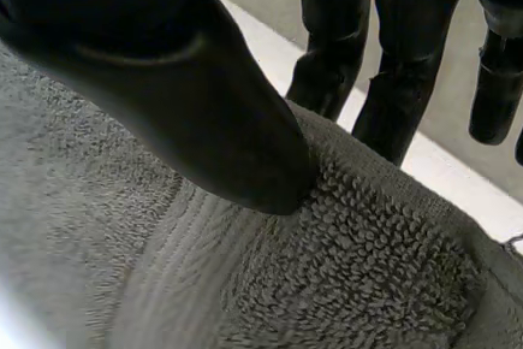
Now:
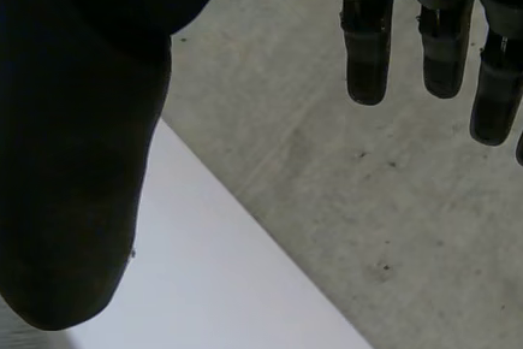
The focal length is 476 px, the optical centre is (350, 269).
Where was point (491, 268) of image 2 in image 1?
out of view
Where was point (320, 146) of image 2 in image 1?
[458, 53]
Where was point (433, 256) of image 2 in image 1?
out of view
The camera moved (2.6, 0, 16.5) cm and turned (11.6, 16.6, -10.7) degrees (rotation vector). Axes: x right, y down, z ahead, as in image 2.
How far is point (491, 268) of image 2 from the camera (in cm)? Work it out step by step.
Match in image 1: out of view, so can't triangulate
Depth ~ 50.4 cm
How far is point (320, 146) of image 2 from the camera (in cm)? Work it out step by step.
Match in image 1: (458, 53)
Lens distortion: small
With the camera's turn undone = (458, 53) rotated by (-11.6, -16.6, 10.7) degrees = (342, 174)
Disparity in y = 174 - 146 = 28 px
Pixels from centre = 174 - 269 = -95 px
Depth = (focal length * move down - pixels from centre * move ahead) / disparity = (476 * 0 - (-95) * 16.5) / 28 = (0 - (-1567.5)) / 28 = 1567.5 / 28 = 56.0 cm
